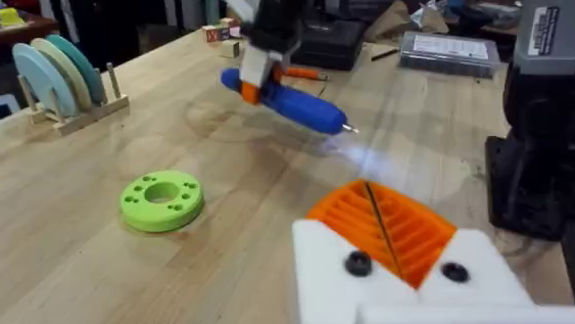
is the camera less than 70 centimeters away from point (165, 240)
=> Yep.
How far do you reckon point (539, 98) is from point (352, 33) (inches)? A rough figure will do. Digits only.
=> 20
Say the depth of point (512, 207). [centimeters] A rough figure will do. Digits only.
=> 42
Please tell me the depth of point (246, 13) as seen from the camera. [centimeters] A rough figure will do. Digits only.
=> 49
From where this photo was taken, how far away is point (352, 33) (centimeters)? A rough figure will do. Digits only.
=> 82
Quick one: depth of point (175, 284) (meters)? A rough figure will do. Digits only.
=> 0.34
